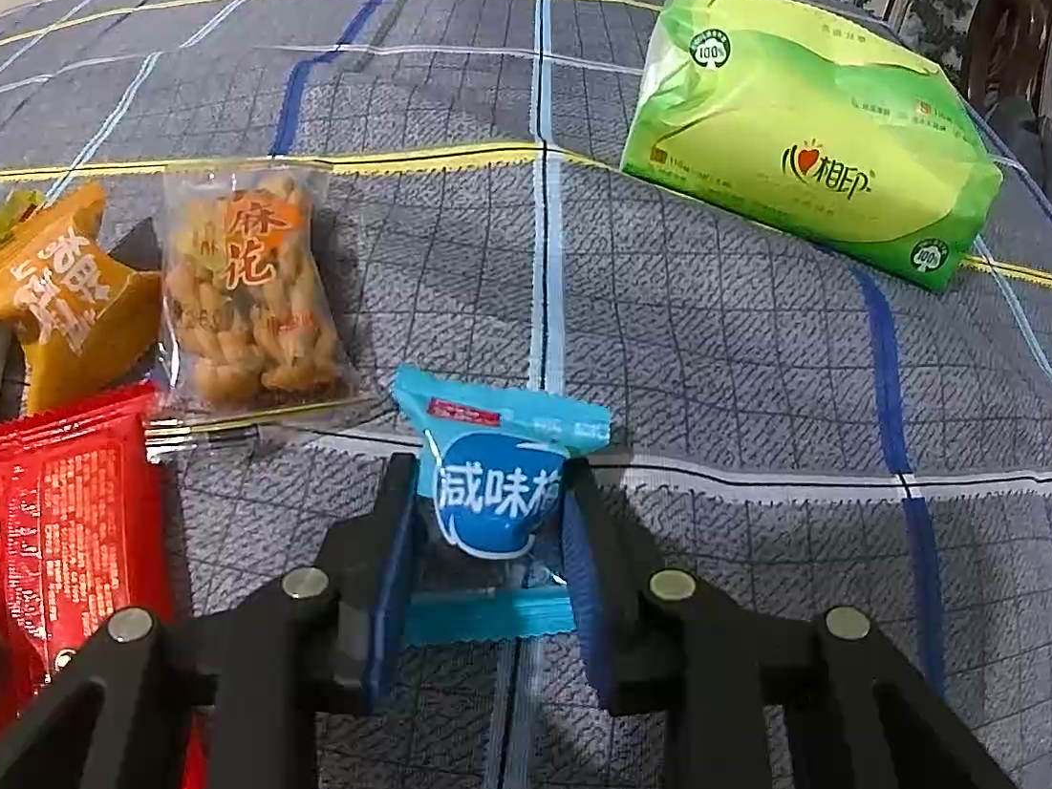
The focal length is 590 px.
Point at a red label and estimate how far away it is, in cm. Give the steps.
Position in the image: (440, 409)
Edges: (429, 405), (499, 423)
Size in the image = sqrt((499 - 429)^2 + (423 - 405)^2) = 72 px
Real size: about 1.4 cm
Depth = focal length * real size / size in the image = 590 * 1.4 / 72 = 11.5 cm
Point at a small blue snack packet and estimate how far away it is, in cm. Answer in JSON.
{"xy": [494, 452], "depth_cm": 10.6}
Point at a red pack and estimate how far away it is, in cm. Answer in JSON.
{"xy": [69, 530], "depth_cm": 10.0}
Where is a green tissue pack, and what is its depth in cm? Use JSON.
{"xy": [775, 112], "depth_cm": 16.1}
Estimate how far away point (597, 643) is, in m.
0.071
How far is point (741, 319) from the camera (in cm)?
15.8
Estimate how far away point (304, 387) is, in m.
0.133
